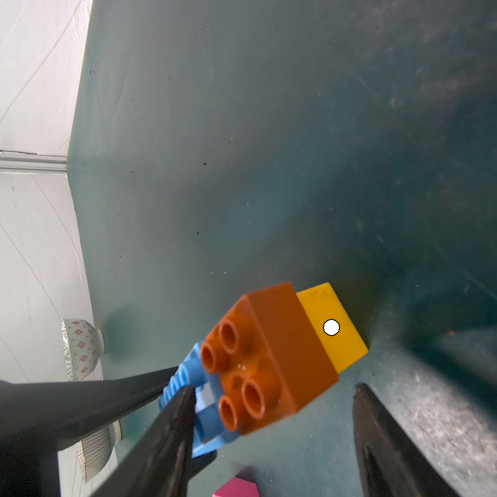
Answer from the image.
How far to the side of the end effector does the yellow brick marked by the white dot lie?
Should be 2.7 centimetres to the right.
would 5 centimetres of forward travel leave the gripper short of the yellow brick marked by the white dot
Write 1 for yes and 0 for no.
0
